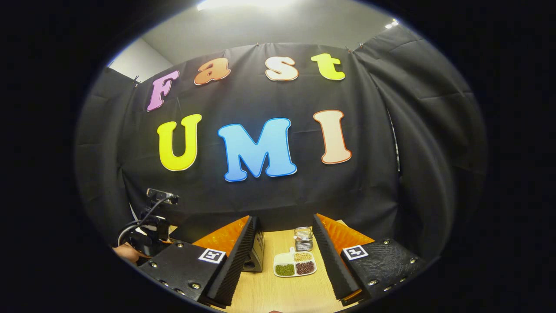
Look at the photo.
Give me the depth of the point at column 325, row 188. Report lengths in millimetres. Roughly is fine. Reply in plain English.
Around 641 mm.

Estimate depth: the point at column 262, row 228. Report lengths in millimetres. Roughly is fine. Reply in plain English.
637 mm or so.

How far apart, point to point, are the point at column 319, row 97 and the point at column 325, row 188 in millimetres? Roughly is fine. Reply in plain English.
Close to 526 mm.

